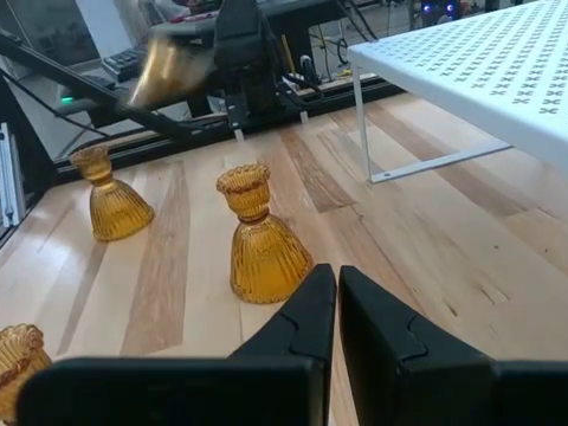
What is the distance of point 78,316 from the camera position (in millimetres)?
323

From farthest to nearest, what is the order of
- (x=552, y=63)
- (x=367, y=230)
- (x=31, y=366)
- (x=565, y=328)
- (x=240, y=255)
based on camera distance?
(x=367, y=230), (x=240, y=255), (x=565, y=328), (x=552, y=63), (x=31, y=366)

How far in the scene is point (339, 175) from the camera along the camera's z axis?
1.426 feet

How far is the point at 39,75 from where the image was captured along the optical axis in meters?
0.56

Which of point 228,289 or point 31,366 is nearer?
point 31,366

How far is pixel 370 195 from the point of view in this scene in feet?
1.26

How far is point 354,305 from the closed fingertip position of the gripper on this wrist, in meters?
0.03

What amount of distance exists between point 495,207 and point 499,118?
191 millimetres

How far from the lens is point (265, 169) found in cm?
26.4

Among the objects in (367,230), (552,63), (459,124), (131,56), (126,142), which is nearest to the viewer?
(552,63)

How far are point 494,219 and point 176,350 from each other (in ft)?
0.88

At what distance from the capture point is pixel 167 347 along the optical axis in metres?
0.27

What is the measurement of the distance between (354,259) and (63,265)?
0.29m

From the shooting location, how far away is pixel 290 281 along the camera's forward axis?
0.938ft

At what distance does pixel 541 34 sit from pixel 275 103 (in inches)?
16.51

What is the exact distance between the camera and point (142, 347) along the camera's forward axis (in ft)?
0.91

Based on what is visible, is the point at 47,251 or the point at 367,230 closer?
the point at 367,230

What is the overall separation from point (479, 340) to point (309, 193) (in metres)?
0.23

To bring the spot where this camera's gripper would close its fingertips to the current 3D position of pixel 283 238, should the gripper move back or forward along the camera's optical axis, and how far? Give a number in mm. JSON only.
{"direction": "forward", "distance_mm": 178}

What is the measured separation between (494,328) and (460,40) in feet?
0.67

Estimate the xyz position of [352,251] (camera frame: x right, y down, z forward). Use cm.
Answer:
(5.7, 3.2, 31.7)

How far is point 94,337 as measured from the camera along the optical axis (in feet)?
0.97

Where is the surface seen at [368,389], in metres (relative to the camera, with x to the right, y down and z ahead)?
(0.017, 0.035, 0.074)

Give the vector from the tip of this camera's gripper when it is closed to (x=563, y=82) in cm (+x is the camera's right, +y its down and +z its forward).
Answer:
(11.2, -7.9, 6.0)

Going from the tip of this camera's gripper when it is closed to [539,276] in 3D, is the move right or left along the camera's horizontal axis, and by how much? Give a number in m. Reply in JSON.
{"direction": "right", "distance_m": 0.156}

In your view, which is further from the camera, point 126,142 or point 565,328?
point 126,142

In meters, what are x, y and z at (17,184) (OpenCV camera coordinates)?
(-0.361, -0.039, 0.534)
